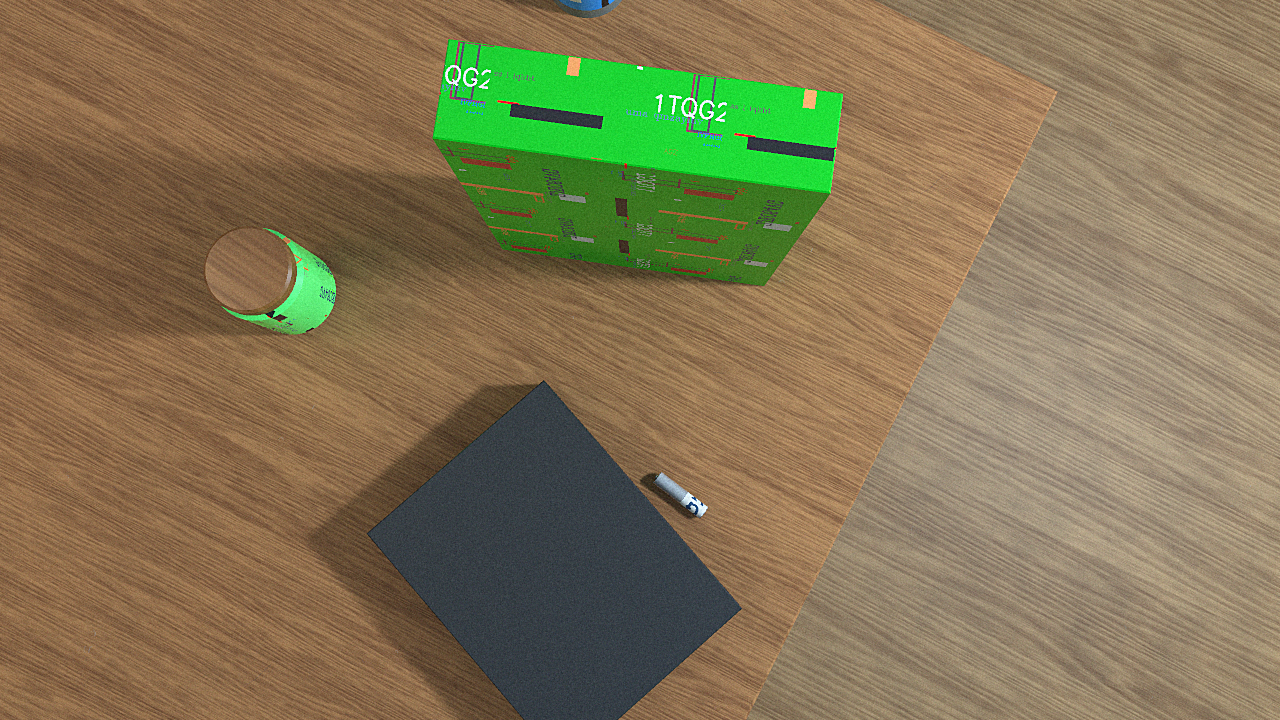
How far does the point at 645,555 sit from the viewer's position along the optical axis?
2.643ft

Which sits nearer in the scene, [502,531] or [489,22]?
[502,531]

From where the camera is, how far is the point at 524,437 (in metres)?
0.813

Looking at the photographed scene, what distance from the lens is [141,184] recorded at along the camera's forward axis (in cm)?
86.8

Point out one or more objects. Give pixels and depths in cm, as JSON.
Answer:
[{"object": "box", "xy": [635, 160], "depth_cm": 56.6}]

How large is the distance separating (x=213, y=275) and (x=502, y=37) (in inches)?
11.56

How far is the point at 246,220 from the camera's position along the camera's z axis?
2.839 feet

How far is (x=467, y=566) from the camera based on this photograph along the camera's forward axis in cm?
80.5

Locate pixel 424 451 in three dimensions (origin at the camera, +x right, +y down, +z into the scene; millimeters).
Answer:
(-163, 69, 850)

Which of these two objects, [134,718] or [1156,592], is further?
[1156,592]

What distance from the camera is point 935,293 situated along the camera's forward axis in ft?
2.826

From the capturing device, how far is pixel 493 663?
798 millimetres

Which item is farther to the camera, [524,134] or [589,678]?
[589,678]

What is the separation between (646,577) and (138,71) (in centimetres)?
55.4

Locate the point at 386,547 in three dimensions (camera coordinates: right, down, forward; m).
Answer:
(-0.182, 0.134, 0.806)

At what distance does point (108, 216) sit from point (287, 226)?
13.8cm

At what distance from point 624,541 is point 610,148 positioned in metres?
0.337

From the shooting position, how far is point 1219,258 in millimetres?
1601
